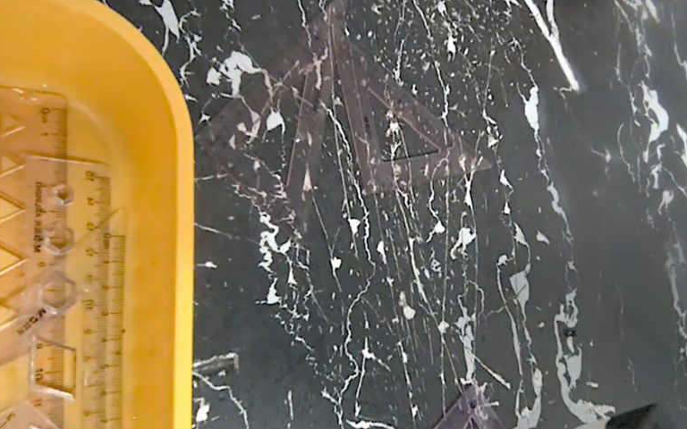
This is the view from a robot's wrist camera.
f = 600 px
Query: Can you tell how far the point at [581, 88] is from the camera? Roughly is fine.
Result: 40 cm
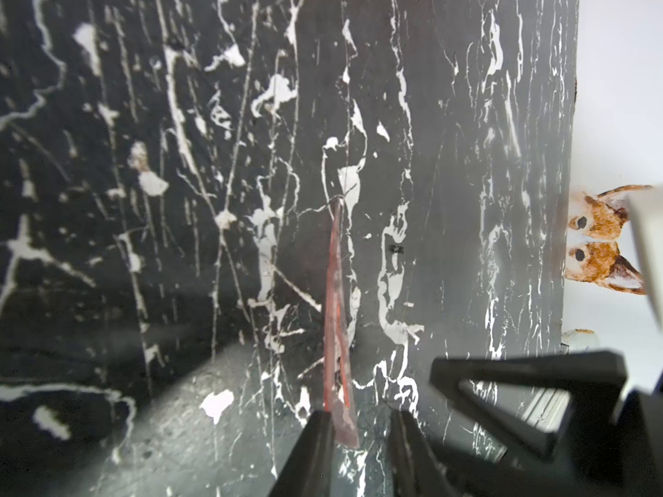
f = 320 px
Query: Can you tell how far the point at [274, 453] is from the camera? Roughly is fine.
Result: 13 cm
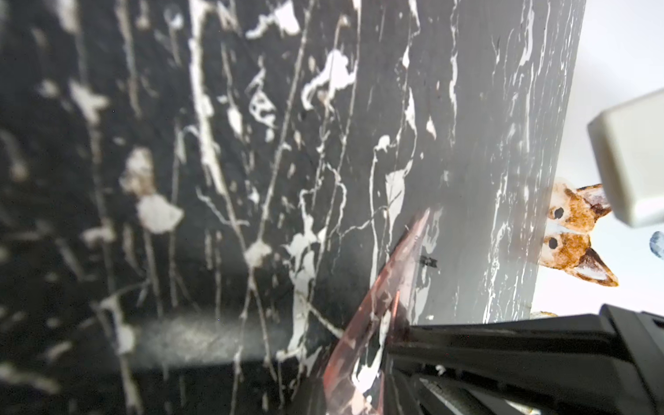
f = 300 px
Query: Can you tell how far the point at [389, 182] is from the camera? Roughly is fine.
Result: 10 cm
